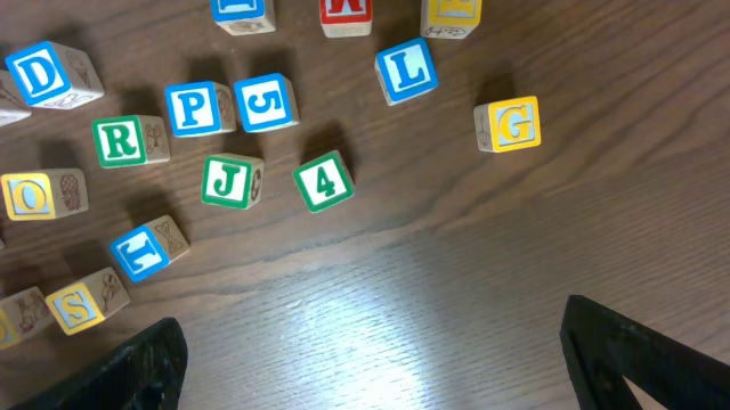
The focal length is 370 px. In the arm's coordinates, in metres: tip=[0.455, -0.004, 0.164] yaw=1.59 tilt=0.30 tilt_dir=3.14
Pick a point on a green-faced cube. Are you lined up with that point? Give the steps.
Green-faced cube: pixel (130, 137)
Where the gripper would land: (361, 221)
Offset right in the picture ≈ -0.141 m
Offset up in the picture ≈ 0.057 m
Picture right, in the arm's axes = (cos(yaw), sin(yaw)) = (cos(1.59), sin(1.59)) = (-0.019, 1.000)
Picture up, in the arm's axes = (-sin(yaw), cos(yaw)) = (-1.000, -0.019)
Move = offset right × picture right + offset up × picture up = -0.141 × (-0.019, 1.000) + 0.057 × (-1.000, -0.019) = (-0.054, -0.142) m
New position = tip + move = (0.455, -0.004) + (-0.054, -0.142) = (0.401, -0.146) m
Length of the move = √((-0.054)² + (-0.142)²) = 0.152 m
Lined up (within 0.02 m)? 0.152 ≥ 0.02, so no
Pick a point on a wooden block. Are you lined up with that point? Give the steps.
Wooden block: pixel (43, 194)
Where the gripper would land: (361, 221)
Offset right in the picture ≈ -0.200 m
Offset up in the picture ≈ 0.022 m
Picture right, in the arm's axes = (cos(yaw), sin(yaw)) = (cos(1.59), sin(1.59)) = (-0.019, 1.000)
Picture up, in the arm's axes = (-sin(yaw), cos(yaw)) = (-1.000, -0.019)
Move = offset right × picture right + offset up × picture up = -0.200 × (-0.019, 1.000) + 0.022 × (-1.000, -0.019) = (-0.018, -0.200) m
New position = tip + move = (0.455, -0.004) + (-0.018, -0.200) = (0.437, -0.204) m
Length of the move = √((-0.018)² + (-0.200)²) = 0.201 m
Lined up (within 0.02 m)? 0.201 ≥ 0.02, so no
